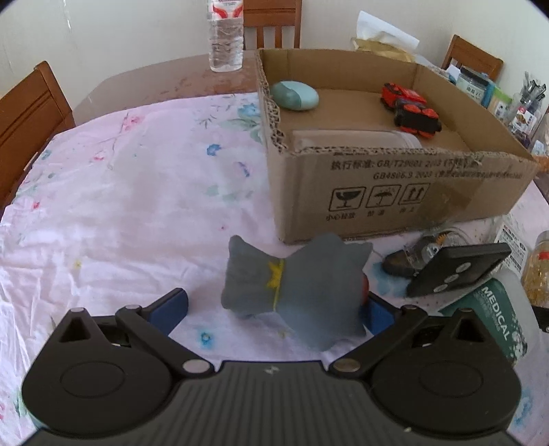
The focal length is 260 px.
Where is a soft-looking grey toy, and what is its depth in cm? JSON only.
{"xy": [294, 286], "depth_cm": 11.8}
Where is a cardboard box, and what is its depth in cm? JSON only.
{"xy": [394, 191], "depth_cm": 13.9}
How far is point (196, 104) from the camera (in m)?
0.295
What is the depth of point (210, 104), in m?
0.296
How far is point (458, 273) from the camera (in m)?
0.126
